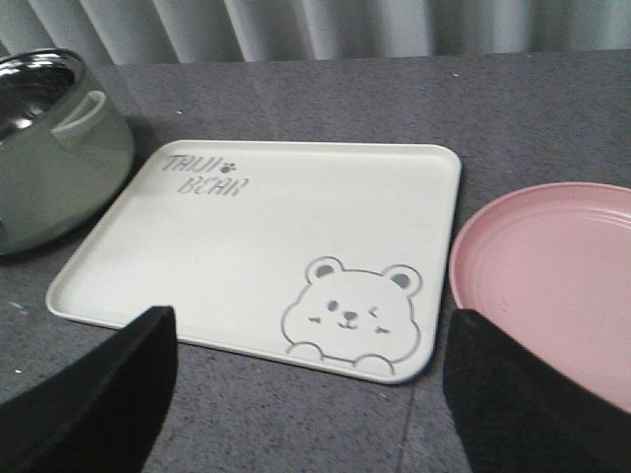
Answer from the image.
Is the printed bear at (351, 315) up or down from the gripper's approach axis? Down
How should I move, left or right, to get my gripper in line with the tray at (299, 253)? Left
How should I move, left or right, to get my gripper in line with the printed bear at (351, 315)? Right
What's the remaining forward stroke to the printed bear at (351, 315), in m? Around 0.236 metres
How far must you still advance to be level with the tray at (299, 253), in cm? Around 30.9 centimetres
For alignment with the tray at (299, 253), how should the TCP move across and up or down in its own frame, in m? 0.013 metres to the left, then 0.121 metres down
